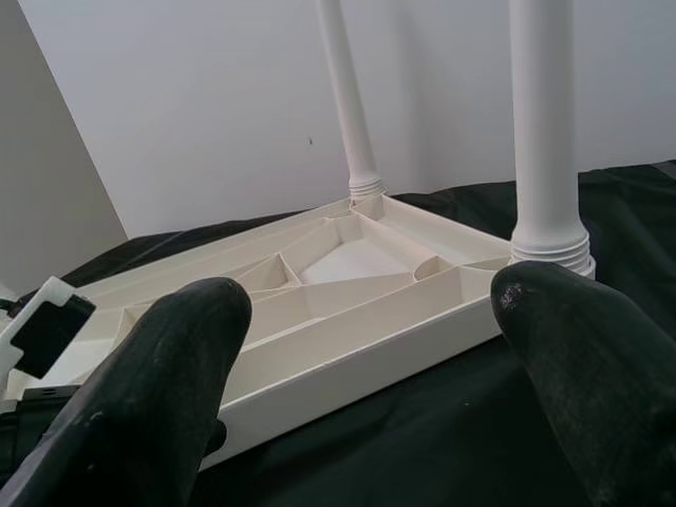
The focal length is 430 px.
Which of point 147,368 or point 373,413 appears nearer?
point 147,368

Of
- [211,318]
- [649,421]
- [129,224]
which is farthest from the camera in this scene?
[129,224]

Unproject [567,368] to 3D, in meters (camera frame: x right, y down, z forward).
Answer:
(0.040, 0.021, 0.073)

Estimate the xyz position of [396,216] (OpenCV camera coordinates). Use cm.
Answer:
(7.0, -3.7, 50.6)

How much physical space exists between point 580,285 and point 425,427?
0.593ft

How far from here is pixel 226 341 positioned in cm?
8.8

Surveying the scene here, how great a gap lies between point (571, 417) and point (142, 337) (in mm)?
73

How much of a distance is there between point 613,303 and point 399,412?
197mm

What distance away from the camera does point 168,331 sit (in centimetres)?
7.0

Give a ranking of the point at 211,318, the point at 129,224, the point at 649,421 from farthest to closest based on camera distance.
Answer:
the point at 129,224 → the point at 211,318 → the point at 649,421

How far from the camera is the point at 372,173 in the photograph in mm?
553

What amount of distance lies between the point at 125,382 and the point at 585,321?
71 millimetres

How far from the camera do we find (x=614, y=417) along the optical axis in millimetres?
64

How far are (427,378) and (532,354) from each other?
0.621ft

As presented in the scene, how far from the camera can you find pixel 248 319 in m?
0.104

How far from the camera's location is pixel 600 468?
66 millimetres

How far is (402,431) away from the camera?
235mm

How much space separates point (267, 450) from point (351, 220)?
31.3 centimetres

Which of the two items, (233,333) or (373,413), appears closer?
(233,333)

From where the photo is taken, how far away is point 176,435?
6.5 centimetres

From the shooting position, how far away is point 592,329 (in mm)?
67

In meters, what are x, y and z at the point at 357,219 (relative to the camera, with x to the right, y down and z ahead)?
(0.025, -0.034, 0.513)
